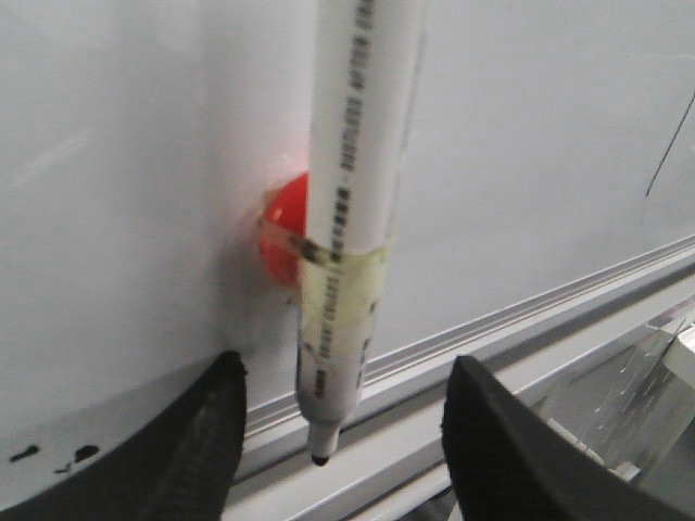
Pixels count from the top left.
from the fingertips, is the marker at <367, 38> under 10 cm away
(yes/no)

Yes.

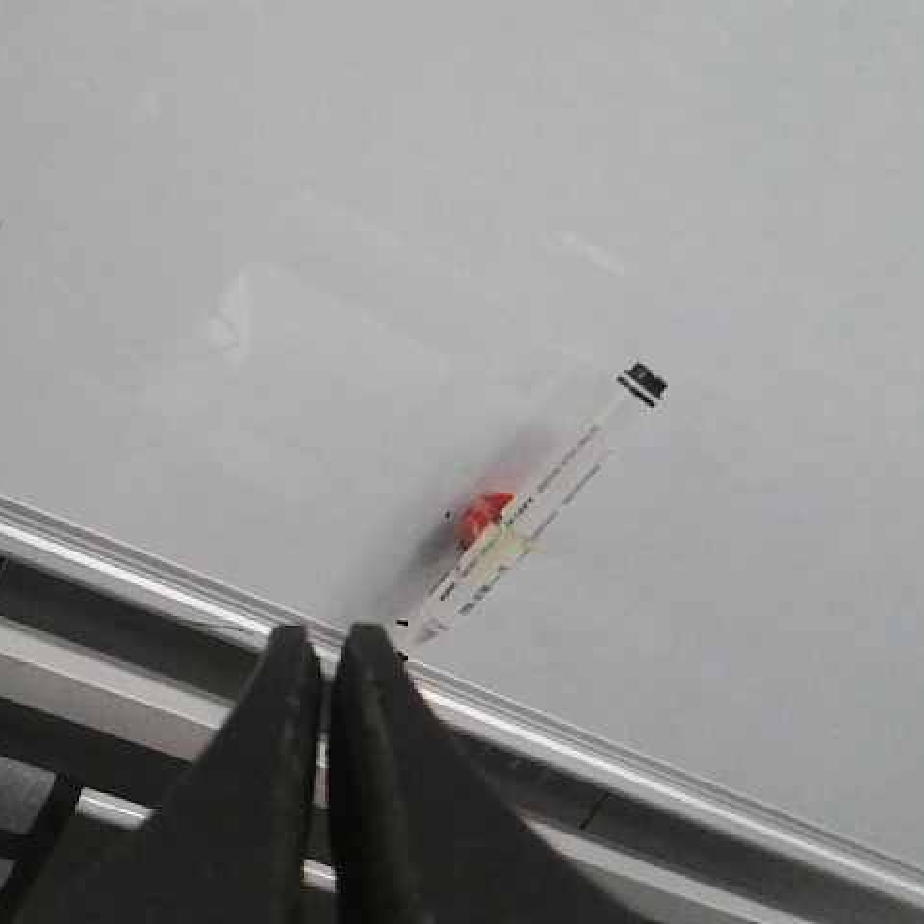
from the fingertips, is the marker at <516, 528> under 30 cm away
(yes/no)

Yes.

